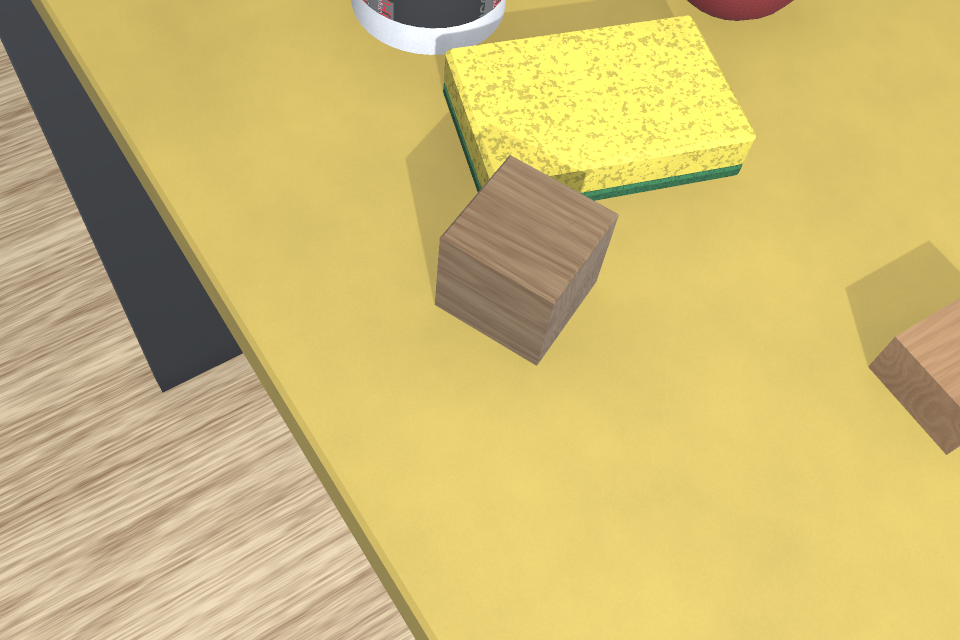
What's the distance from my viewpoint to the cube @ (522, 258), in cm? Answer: 31.5 cm
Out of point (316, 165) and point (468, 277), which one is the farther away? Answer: point (316, 165)
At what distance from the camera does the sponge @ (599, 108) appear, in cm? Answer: 37.8 cm
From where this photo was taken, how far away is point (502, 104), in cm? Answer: 37.5 cm
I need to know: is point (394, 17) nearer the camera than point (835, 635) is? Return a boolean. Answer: false
